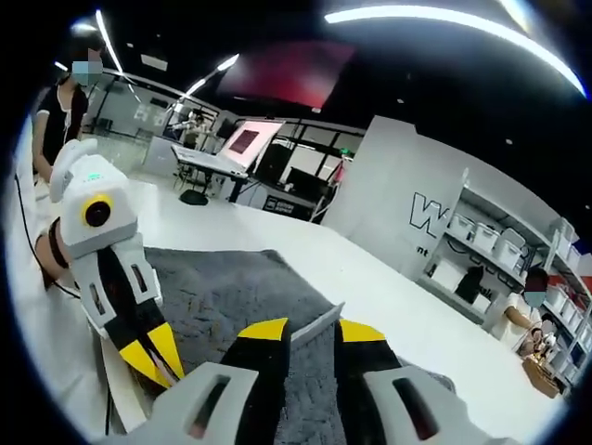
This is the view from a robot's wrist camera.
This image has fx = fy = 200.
Operator: Find the distance between point (442, 211) and the camera. (Unit: metres)
Robot: 2.19
Operator: Find the distance between point (159, 209) and the camera. (Unit: metres)
Robot: 0.39
Operator: Find the distance between point (471, 245) and the camera. (Unit: metres)
Robot: 1.42
Operator: Find the distance between point (238, 148) and the camera. (Unit: metres)
Robot: 0.75
